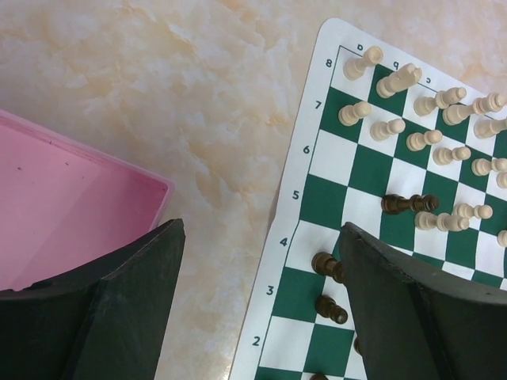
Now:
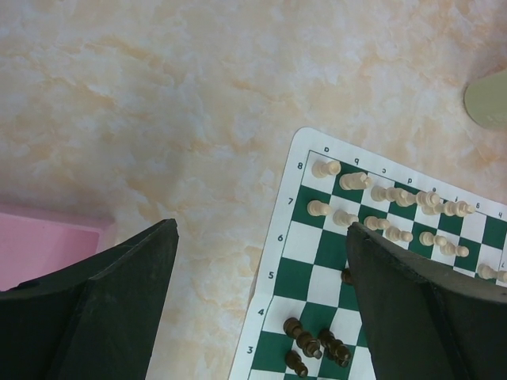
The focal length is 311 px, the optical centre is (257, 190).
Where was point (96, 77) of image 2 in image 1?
[180, 17]
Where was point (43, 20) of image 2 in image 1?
out of view
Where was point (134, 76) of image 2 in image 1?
[222, 27]
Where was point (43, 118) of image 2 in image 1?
[110, 49]
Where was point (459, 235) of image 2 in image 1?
out of view
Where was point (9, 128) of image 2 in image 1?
[69, 52]
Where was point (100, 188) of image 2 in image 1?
[157, 145]
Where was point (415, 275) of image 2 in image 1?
on the gripper
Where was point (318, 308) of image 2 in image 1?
hidden
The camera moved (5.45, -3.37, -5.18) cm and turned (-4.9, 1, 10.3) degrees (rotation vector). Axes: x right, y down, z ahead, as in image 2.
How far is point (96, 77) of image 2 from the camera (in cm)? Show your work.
Same point in image 1: (180, 17)
Lens distortion: small
With the camera's turn undone = (180, 17) rotated by (4.9, -1, -10.3) degrees = (136, -2)
Parallax in y = -2 − 77 = -79 px
Pixels from centre = -2 − 190 = -192 px
Depth = (focal length × move down − pixels from centre × move ahead) / parallax = (311 × (-3.37) − (-192) × (-5.18)) / (-79) = (-1048.07 − 994.56) / (-79) = -2042.63 / (-79) = 25.9 cm
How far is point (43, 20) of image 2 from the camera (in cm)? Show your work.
Same point in image 1: out of view, so can't triangulate
Depth ≈ 24.8 cm
